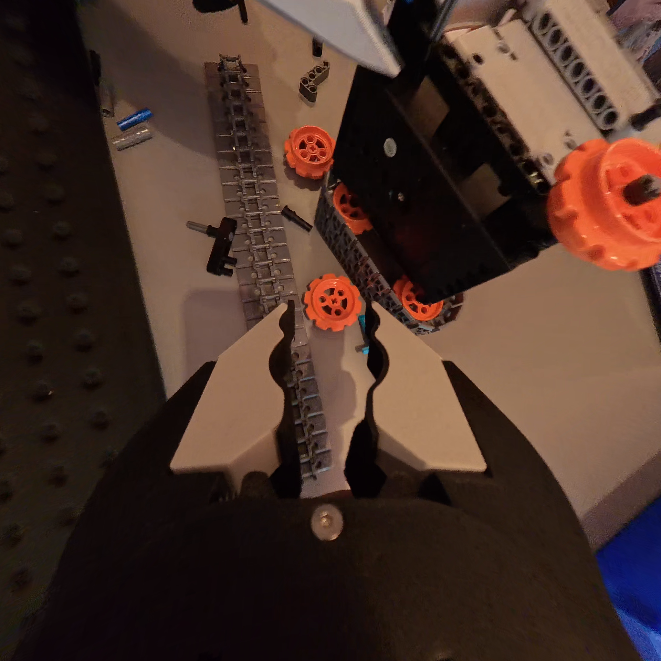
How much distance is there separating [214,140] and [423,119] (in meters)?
0.16

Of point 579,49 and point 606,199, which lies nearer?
point 606,199

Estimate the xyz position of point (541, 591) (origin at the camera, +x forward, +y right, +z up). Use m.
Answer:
(0.042, 0.032, -0.039)

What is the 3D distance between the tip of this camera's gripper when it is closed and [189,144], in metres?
0.16

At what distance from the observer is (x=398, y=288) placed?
167mm

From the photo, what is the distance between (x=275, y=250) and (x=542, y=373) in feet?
0.76

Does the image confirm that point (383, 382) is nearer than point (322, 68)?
Yes

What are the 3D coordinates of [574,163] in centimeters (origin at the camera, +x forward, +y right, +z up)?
(8.1, 7.1, 4.9)

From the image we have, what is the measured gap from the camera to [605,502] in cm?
22.1

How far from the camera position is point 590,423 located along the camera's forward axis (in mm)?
228

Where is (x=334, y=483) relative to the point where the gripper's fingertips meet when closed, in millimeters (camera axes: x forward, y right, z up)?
(34, 2, -118)

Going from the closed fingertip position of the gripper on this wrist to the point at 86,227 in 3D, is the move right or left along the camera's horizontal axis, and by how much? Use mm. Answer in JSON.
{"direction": "left", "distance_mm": 143}

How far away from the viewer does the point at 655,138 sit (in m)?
0.11

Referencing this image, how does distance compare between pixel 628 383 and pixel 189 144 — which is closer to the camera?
pixel 189 144

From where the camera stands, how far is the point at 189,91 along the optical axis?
0.662 feet

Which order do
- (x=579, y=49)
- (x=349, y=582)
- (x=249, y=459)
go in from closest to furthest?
(x=349, y=582)
(x=249, y=459)
(x=579, y=49)

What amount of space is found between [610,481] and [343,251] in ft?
0.93

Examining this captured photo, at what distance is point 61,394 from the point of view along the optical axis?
0.485 ft

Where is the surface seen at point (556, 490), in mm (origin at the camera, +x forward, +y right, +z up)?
(58, 48, -34)

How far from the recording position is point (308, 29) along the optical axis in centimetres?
9.6

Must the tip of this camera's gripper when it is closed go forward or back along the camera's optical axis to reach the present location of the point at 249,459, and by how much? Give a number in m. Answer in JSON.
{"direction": "back", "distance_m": 0.088}

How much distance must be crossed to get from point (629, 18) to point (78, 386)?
501 mm

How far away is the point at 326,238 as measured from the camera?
201mm

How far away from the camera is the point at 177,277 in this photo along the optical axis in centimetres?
18.5

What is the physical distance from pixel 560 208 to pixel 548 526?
0.08 meters

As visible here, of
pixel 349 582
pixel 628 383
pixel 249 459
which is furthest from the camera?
pixel 628 383

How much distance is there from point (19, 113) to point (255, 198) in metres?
0.14
